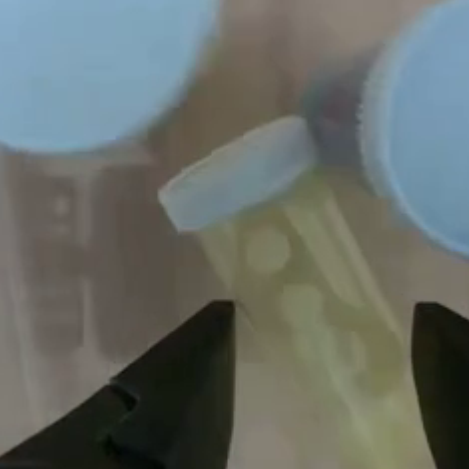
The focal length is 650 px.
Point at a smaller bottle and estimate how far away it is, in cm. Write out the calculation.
Location: (322, 352)
Edges: (256, 339), (374, 280)
Size in pixels = sqrt((374 - 256)^2 + (339 - 280)^2) = 132 px
Actual size: about 2.6 cm
Depth = focal length * actual size / size in pixels = 650 * 2.6 / 132 = 12.8 cm
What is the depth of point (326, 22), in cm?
12.2
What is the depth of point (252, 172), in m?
0.09
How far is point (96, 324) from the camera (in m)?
0.13
